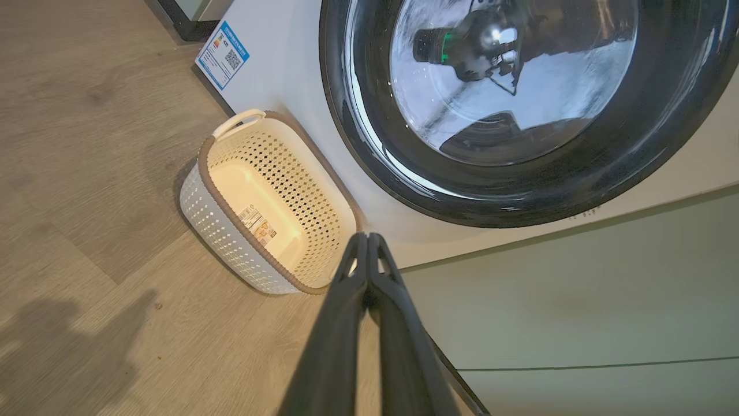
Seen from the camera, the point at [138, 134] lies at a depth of 450 mm.
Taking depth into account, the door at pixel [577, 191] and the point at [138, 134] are 670 mm apart.
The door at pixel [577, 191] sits 376 mm from the camera.
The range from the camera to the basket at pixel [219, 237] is 419 mm.
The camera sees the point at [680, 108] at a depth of 292 mm.
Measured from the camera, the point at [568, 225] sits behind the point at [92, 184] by 65 mm.
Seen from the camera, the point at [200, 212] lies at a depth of 408 mm.
